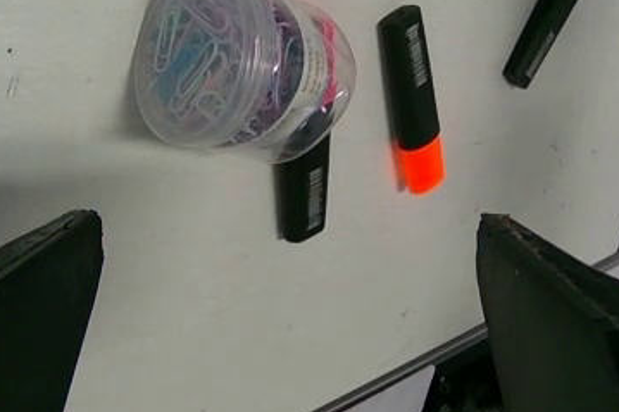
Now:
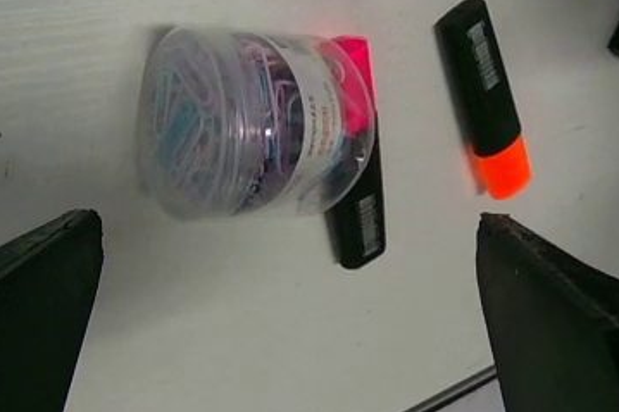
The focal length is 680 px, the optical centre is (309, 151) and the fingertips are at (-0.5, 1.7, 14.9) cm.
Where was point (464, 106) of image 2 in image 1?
[395, 101]
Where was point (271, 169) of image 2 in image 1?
[269, 103]
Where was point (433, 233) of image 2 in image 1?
[361, 220]
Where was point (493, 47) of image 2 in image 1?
[424, 49]
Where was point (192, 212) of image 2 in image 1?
[190, 138]
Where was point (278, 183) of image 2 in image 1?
[273, 116]
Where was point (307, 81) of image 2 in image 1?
[305, 26]
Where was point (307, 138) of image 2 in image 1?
[305, 74]
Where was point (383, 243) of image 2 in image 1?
[323, 220]
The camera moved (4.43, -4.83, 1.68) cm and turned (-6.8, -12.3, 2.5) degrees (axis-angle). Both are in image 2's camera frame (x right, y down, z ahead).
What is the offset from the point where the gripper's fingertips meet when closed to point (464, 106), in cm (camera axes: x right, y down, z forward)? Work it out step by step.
Match in image 1: (395, 101)
Lens distortion: small
Corrected for the turn = (395, 101) rotated by (6.8, 12.3, -2.5) degrees = (549, 6)
Shift in y = 6 - 106 = -100 px
Pixels from centre = 6 - 151 = -145 px
Depth = (focal length · move down - pixels from centre · move ahead) / shift = (680 · (-4.83) - (-145) · 1.68) / (-100) = (-3284.4 - (-243.6)) / (-100) = -3040.8 / (-100) = 30.4 cm
Right of the camera = (x - centre x) · depth / focal length = (464 - 309) · 30.4 / 680 = 6.9 cm
Down from the camera = (y - centre y) · depth / focal length = (106 - 151) · 30.4 / 680 = -2.0 cm
From the fingertips = (right, down, depth) - fingertips = (6.9, -2.0, 30.4) - (-0.5, 1.7, 14.9) = (7.4, -3.7, 15.5) cm
Between the fingers? no
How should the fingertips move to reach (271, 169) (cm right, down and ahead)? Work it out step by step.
Match in image 1: (269, 103)
Lens distortion: small
Corrected for the turn = (269, 103) rotated by (6.8, 12.3, -2.5) degrees = (413, 18)
Shift in y = 18 - 169 = -151 px
Pixels from centre = 18 - 151 = -133 px
Depth = (focal length · move down - pixels from centre · move ahead) / shift = (680 · (-4.83) - (-133) · 1.68) / (-151) = (-3284.4 - (-223.44)) / (-151) = -3060.96 / (-151) = 20.3 cm
Right of the camera = (x - centre x) · depth / focal length = (271 - 309) · 20.3 / 680 = -1.1 cm
Down from the camera = (y - centre y) · depth / focal length = (169 - 151) · 20.3 / 680 = 0.5 cm
From the fingertips = (right, down, depth) - fingertips = (-1.1, 0.5, 20.3) - (-0.5, 1.7, 14.9) = (-0.6, -1.2, 5.4) cm
Between the fingers? no
